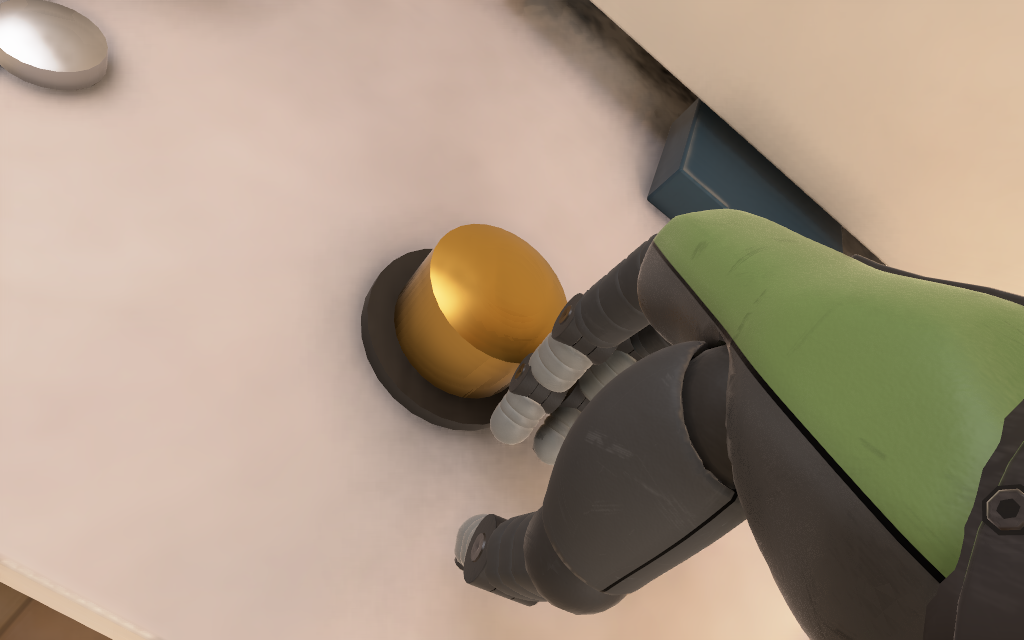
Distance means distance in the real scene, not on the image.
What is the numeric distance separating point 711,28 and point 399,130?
19.7 cm

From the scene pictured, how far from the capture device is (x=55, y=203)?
182mm

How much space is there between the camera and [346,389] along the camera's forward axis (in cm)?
20.4

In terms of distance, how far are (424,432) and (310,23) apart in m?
0.201

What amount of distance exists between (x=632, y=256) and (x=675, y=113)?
0.334 m

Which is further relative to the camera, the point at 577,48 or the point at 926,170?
the point at 577,48

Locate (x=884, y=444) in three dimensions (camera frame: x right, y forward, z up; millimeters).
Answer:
(36, 58, -12)

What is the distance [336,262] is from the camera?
0.226 m

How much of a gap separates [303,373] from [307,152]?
9.8 centimetres

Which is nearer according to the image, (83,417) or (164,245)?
(83,417)

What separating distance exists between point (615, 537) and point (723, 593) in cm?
18.7

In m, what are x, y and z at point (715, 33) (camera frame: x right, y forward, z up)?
(0.117, 0.345, 0.165)

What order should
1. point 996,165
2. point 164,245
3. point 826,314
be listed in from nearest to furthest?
1. point 826,314
2. point 164,245
3. point 996,165

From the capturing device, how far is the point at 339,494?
18.6 cm

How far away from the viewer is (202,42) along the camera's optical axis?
24.1 cm

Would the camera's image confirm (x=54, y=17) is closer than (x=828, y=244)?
Yes

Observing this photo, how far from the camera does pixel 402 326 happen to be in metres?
0.212

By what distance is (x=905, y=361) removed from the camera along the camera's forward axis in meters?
0.061

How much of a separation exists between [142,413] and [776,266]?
167 mm

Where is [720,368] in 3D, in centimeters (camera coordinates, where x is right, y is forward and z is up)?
(3.0, 8.7, -0.7)

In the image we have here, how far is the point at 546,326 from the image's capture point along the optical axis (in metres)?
0.206

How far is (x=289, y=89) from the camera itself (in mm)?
254

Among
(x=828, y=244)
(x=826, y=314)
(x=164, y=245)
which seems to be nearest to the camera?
(x=826, y=314)
